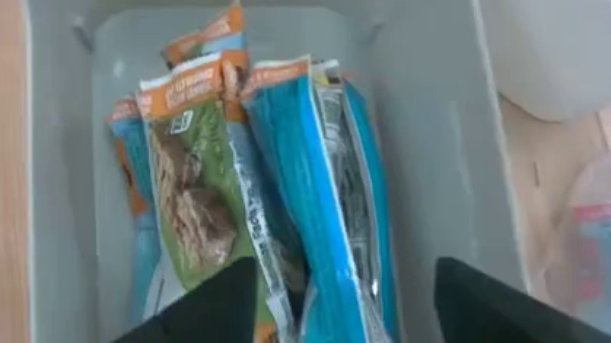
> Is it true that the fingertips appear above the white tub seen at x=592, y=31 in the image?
No.
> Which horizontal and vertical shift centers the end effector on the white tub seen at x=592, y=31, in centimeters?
Right 10 cm, then up 5 cm.
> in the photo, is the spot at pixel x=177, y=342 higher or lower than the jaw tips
Lower.
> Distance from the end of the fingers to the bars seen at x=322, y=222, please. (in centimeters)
5 cm.
